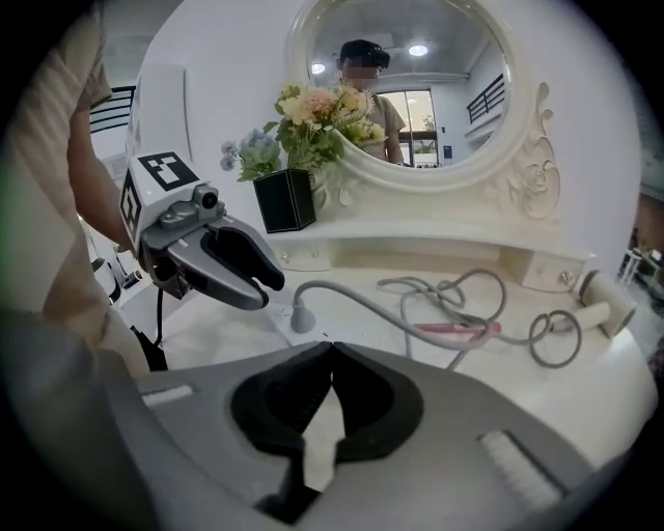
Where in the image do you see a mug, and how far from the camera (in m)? Not in the image.
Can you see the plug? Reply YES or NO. YES.
